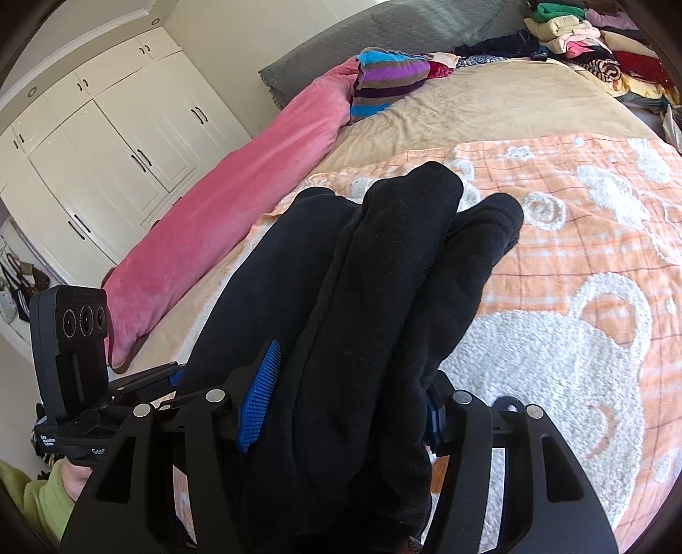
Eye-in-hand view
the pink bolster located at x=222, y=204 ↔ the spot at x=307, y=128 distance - 35cm
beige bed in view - Yes
